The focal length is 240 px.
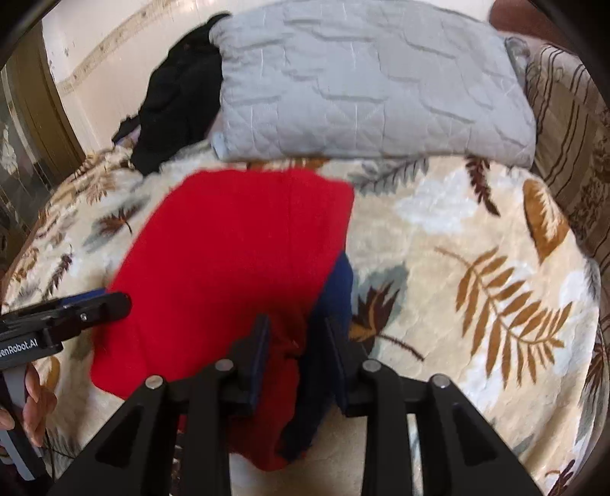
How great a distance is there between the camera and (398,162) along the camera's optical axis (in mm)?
271

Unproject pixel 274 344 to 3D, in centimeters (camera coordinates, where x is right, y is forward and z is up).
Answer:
(-1.2, 12.4, -4.7)

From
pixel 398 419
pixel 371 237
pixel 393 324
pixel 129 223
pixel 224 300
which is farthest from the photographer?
pixel 129 223

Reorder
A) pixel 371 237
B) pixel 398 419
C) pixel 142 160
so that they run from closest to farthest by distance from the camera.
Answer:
pixel 398 419 < pixel 371 237 < pixel 142 160

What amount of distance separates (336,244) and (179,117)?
46.0 cm

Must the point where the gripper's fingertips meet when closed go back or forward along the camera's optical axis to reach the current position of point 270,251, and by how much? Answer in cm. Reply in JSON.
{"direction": "forward", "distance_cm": 2.9}

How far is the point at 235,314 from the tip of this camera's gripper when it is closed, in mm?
40

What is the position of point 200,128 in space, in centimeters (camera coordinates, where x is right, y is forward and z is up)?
(-20.9, 42.4, 29.2)

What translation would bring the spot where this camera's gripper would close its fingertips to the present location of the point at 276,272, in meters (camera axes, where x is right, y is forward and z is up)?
(-0.013, 0.021, 0.029)

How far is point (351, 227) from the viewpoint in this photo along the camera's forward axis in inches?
8.90

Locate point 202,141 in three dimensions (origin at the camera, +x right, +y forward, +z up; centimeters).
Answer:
(-20.6, 44.2, 26.5)

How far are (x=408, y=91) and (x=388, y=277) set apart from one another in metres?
0.254

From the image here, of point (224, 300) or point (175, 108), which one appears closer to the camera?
point (224, 300)

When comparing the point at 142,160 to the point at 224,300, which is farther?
the point at 142,160

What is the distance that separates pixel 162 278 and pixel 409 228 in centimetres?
22.5

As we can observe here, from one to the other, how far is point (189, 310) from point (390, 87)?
1.112ft

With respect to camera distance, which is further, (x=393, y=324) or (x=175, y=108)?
(x=175, y=108)

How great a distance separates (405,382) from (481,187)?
0.283m

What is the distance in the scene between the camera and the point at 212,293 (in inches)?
5.72

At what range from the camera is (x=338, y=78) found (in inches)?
9.36

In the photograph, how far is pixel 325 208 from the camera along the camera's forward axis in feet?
0.576

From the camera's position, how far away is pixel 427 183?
0.807 ft

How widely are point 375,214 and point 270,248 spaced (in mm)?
129

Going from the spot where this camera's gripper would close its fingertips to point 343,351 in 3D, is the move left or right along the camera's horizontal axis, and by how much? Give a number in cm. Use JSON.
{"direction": "right", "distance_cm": 1.8}

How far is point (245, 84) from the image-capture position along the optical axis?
262mm

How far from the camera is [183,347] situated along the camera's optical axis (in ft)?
0.420

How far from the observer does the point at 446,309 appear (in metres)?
0.159
